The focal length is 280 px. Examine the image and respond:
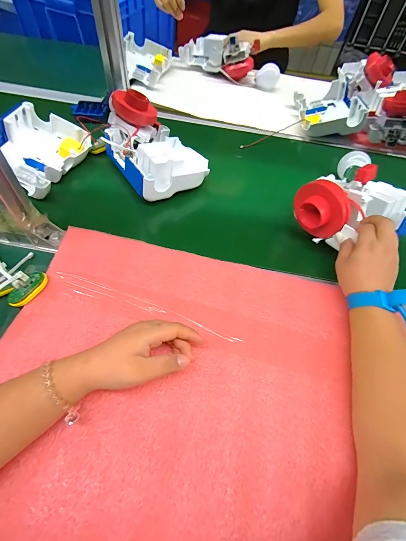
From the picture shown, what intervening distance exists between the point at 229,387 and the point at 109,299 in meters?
0.194

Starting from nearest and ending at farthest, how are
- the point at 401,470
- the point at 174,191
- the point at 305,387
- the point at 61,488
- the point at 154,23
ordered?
1. the point at 401,470
2. the point at 61,488
3. the point at 305,387
4. the point at 174,191
5. the point at 154,23

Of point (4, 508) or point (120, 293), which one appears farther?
point (120, 293)

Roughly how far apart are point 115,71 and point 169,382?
25.65 inches

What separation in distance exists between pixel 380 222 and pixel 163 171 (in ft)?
1.133

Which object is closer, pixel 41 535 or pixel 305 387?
pixel 41 535

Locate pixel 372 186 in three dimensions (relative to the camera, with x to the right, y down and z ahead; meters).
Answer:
(0.277, -0.138, 0.450)

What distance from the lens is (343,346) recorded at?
36.4 centimetres

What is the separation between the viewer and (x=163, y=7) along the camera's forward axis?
2.334ft

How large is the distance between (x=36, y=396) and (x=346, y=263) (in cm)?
38.5

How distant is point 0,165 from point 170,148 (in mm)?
265

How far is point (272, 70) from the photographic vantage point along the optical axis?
0.765 metres

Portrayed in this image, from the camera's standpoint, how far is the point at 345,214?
1.301 ft

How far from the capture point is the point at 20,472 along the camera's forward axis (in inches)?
10.52

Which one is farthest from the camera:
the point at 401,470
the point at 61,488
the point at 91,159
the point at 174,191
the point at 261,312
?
the point at 91,159

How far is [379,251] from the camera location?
348 mm

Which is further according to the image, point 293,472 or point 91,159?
point 91,159

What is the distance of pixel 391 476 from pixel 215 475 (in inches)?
6.17

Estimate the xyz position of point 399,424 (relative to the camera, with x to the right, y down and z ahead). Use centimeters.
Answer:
(18.1, 14.1, 25.2)

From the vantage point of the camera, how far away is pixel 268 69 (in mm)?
764

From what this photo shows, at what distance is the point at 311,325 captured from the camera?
0.377m

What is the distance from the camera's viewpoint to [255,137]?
0.652 m

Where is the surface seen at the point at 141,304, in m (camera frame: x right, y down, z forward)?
(-0.084, 0.046, 0.376)
